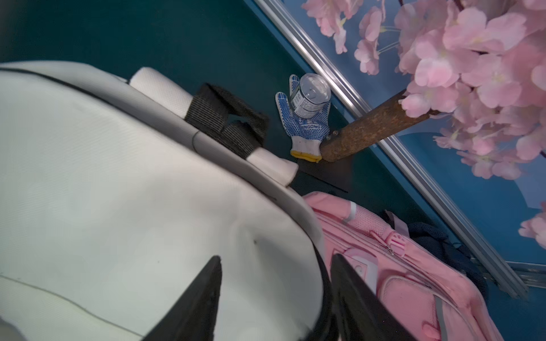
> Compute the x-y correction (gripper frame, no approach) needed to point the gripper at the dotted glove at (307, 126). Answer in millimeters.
Right by 82 mm / down by 41 mm.
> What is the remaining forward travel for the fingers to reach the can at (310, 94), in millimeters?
387 mm.
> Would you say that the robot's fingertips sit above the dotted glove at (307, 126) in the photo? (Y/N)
N.
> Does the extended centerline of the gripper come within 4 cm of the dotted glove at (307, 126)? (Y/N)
N.
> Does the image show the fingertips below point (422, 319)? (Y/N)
N.
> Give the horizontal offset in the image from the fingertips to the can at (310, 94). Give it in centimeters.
Right by 8.3 cm.
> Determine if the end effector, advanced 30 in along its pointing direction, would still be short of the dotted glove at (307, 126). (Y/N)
N.
